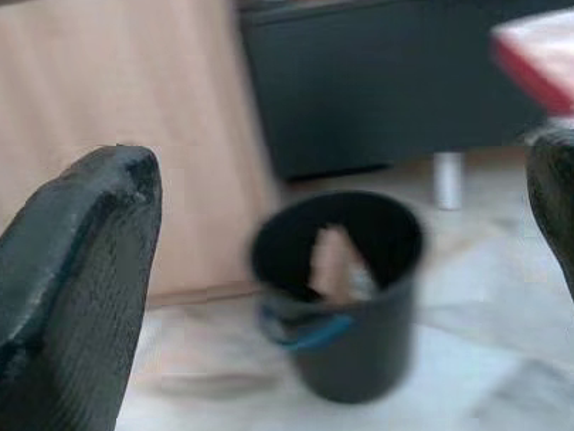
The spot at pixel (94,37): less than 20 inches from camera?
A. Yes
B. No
B
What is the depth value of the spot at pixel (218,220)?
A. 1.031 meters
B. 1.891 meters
A
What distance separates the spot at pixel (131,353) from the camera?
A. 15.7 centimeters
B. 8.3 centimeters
B
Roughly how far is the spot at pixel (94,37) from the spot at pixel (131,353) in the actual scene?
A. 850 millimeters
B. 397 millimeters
A
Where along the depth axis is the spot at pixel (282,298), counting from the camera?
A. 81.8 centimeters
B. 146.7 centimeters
A
